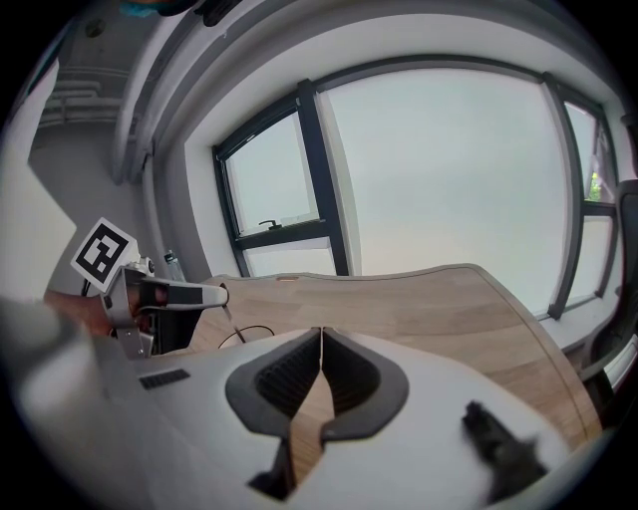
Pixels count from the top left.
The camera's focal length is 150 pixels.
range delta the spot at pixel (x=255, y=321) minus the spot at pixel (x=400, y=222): -39 cm
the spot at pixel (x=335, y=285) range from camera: 46 cm
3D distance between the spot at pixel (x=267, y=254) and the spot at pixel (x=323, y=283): 81 cm
